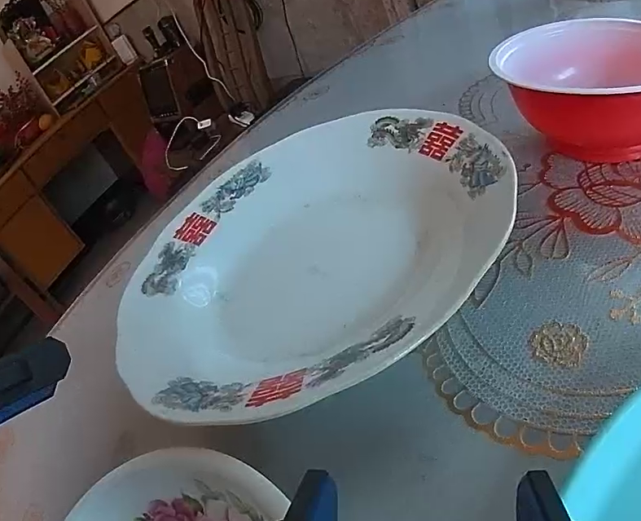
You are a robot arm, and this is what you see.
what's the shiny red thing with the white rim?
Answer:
A red bowl, white inside.
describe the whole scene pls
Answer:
A tilted view of a table holding a white oval plate with red characters and grey-green designs, a red bowl, part of a floral dish and something turquoise at the edge. A round lacy mat with red and gold flowers lies under the bowl. Behind the table there's a wooden desk with shelves, plus some white cables.
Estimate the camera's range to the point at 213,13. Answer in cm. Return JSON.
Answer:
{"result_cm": 174.7}
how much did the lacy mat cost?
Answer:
Can't tell from a photo.
